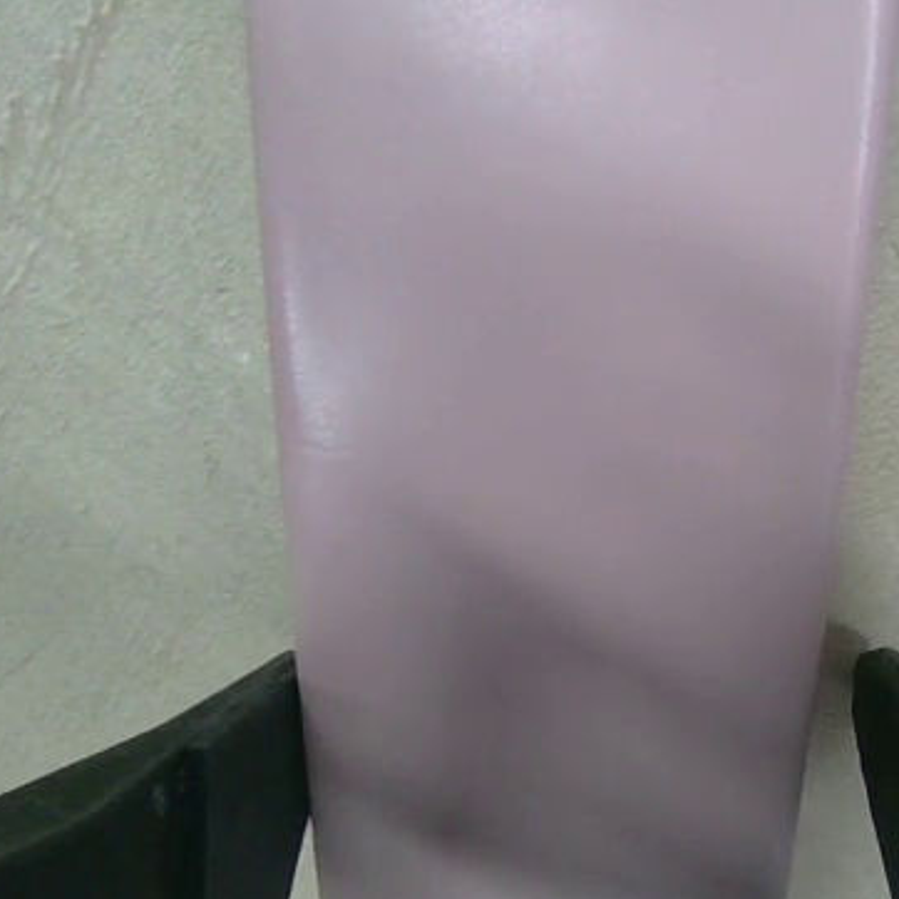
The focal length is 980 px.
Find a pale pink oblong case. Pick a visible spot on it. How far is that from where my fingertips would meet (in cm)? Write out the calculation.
Where the fingertips would meet: pixel (590, 670), depth ≈ 15.0 cm
Pale pink oblong case: pixel (567, 187), depth ≈ 10.7 cm
Ahead = object depth - fingertip depth = 10.7 - 15.0 = -4.3 cm
Right of the fingertips ≈ -0.2 cm
Down from the fingertips ≈ -5.7 cm
Total distance = sqrt(ahead^2 + right^2 + down^2) = sqrt((-4.3)^2 + (-0.2)^2 + (-5.7)^2) = 7.1 cm
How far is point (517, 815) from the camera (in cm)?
13.4
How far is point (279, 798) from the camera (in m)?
0.127
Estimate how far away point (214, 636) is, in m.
0.164
